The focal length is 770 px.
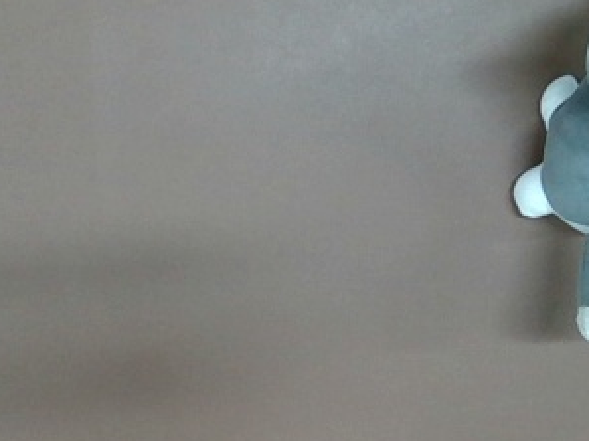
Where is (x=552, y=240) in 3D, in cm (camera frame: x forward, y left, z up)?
(65.8, -21.2, -1.8)

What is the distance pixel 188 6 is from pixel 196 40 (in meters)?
0.027

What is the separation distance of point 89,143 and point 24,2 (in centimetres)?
12.2

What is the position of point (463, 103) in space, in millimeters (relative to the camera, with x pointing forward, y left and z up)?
(640, -134, 92)

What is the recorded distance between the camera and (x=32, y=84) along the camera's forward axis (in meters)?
0.616

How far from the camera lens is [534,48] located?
637 mm

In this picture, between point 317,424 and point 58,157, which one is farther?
point 317,424

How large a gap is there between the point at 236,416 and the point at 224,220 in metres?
0.173

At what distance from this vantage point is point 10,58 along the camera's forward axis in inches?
24.13

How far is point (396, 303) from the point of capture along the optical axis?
2.156 ft

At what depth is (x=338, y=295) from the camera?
0.653m

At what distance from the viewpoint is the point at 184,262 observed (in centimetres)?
64.2

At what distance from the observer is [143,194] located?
2.077ft

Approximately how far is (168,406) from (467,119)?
13.72 inches

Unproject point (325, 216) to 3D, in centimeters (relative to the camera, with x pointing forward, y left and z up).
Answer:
(64.4, -2.4, 0.2)

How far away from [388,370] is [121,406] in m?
0.235

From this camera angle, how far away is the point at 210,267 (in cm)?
64.4

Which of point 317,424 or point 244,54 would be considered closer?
point 244,54

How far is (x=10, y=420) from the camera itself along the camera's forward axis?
650mm

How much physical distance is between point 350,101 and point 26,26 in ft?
0.880
